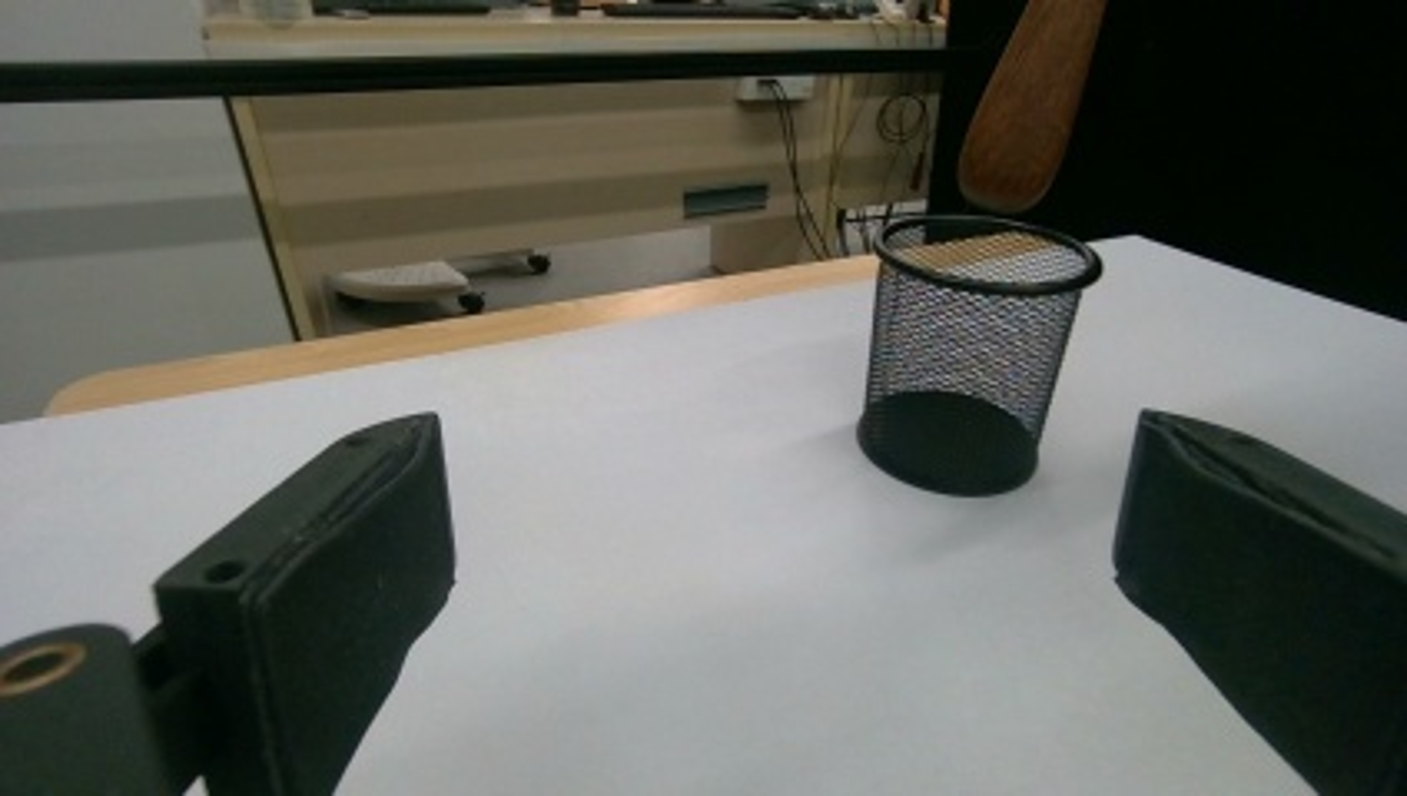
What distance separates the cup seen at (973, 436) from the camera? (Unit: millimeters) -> approx. 296 millimeters
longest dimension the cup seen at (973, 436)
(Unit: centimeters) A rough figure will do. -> approx. 12 centimeters
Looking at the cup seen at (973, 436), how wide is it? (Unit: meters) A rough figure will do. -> approx. 0.08 meters
